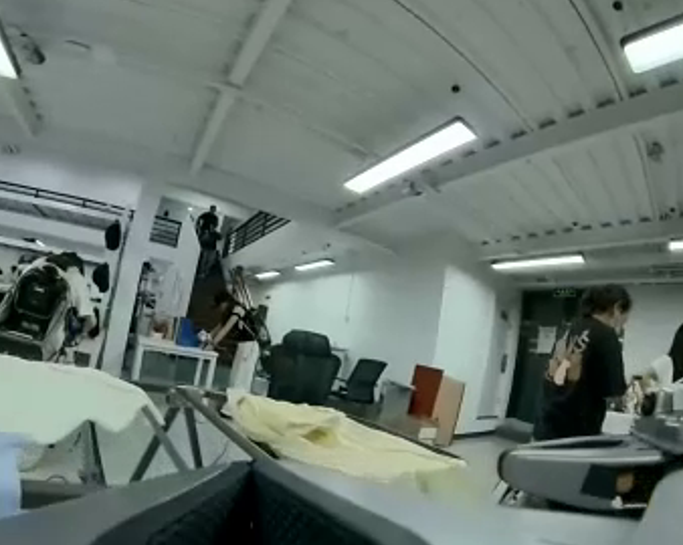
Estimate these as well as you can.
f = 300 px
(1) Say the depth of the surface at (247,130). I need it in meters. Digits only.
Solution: 2.703
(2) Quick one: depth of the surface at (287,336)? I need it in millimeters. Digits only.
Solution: 2164
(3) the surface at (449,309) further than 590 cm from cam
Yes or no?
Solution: No.
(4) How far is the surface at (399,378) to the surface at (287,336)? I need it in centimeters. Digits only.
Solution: 270.8
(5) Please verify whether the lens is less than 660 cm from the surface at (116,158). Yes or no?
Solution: Yes.
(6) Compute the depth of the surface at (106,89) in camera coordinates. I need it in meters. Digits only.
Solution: 1.977
